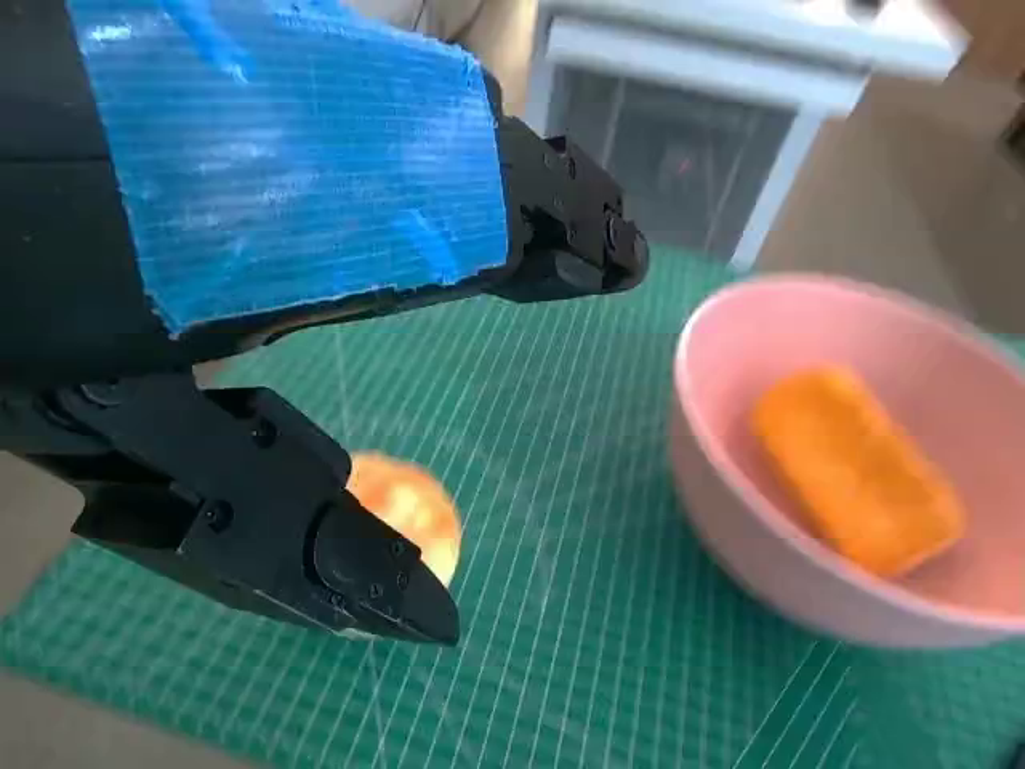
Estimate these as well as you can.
What is the true 3D distance from the bread at (873, 495) to the round bun at (401, 492) (centimeters)? Round it. Number only.
Answer:
22
Check whether the bread at (873, 495) measures more than 14 cm from side to side.
Answer:
no
How long does the bread at (873, 495) measure from end to end (centimeters)? Round it. Number only.
Answer:
11
Depth of the bowl from the viewer (centimeters)? Round it. Number only.
Answer:
33
